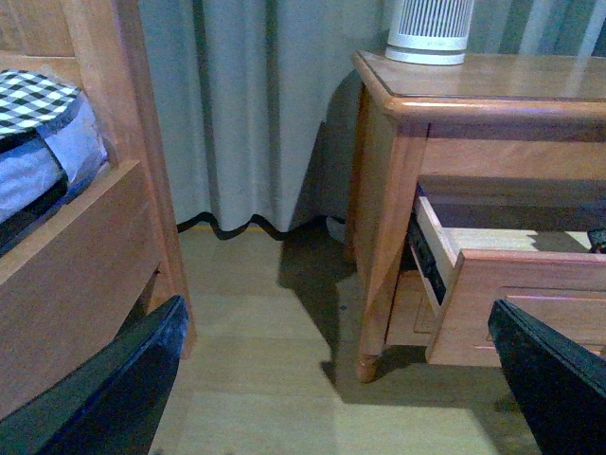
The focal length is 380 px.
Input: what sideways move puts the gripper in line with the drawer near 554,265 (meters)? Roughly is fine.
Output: 0.19m right
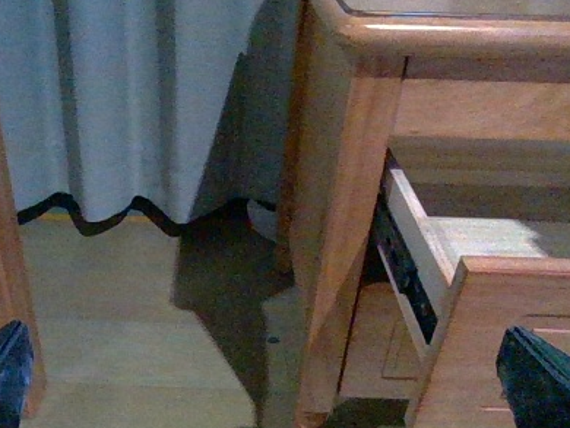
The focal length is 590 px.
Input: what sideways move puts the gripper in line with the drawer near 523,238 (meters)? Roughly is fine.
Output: 0.22m right
